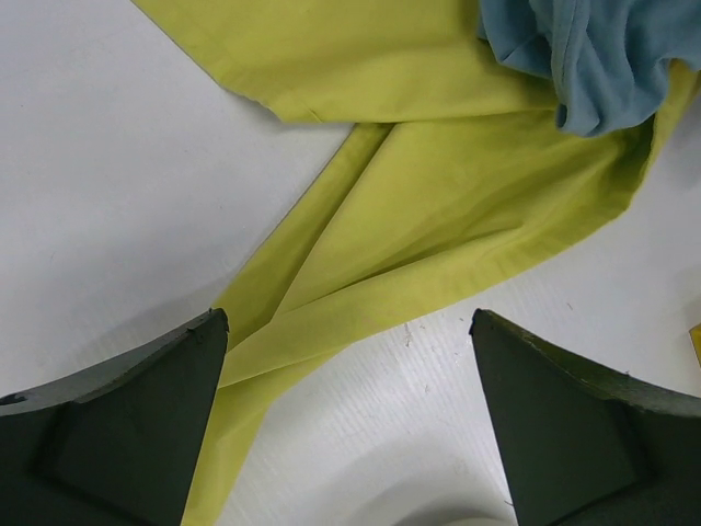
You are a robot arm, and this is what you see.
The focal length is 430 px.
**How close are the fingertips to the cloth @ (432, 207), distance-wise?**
Approx. 129 mm

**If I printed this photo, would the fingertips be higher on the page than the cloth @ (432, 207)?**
No

